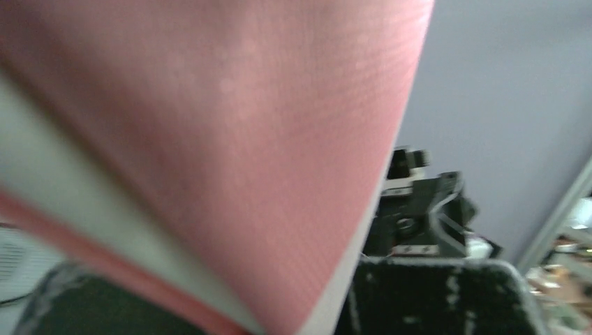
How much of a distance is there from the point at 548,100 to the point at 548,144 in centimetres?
9.8

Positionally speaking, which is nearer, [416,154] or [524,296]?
[524,296]

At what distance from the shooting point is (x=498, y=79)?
0.68 m

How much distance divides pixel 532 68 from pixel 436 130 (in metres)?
0.23

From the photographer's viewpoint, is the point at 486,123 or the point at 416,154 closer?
the point at 416,154

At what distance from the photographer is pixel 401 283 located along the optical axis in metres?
0.03

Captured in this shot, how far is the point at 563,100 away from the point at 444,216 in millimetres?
588

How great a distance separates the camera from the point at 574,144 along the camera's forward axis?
65.3 centimetres

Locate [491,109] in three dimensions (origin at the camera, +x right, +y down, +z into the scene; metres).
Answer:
(0.451, -0.137, 0.696)

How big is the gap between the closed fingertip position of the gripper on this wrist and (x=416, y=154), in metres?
0.30

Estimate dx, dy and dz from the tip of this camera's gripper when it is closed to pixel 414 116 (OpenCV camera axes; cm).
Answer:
(29.2, -14.8, 59.7)

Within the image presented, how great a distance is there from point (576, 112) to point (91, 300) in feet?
2.94

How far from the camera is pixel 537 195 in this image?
68.2cm

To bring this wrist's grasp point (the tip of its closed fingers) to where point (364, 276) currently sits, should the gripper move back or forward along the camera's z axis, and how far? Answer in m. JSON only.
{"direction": "back", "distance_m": 0.115}

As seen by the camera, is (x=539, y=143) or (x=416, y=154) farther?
(x=539, y=143)

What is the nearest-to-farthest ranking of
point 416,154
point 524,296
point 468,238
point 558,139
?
point 524,296, point 468,238, point 416,154, point 558,139

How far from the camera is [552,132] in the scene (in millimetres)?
664

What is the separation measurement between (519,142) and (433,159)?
0.606 feet

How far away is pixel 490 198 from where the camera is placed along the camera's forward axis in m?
0.71

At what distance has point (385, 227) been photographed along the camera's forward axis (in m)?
0.36

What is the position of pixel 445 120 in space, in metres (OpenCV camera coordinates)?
(0.357, -0.116, 0.726)

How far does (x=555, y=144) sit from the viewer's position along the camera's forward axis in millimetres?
663

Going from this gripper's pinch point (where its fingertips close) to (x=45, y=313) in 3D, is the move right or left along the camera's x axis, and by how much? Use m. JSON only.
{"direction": "left", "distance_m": 0.023}

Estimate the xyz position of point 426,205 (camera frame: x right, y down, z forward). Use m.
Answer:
(0.149, 0.043, 0.348)

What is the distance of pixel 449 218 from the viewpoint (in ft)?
1.02

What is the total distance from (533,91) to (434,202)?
1.803 ft

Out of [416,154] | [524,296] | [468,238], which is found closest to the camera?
[524,296]
